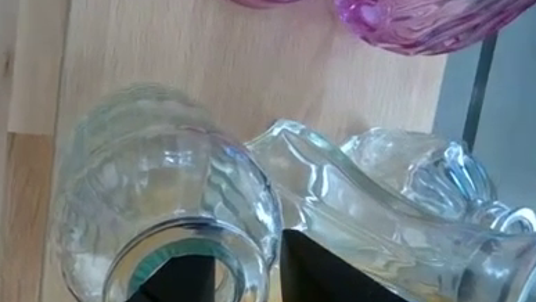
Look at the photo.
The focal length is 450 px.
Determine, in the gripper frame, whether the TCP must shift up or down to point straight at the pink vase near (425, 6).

Up

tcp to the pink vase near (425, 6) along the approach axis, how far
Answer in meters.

0.080 meters

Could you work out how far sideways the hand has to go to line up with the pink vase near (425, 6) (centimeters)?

Right by 7.1 centimeters

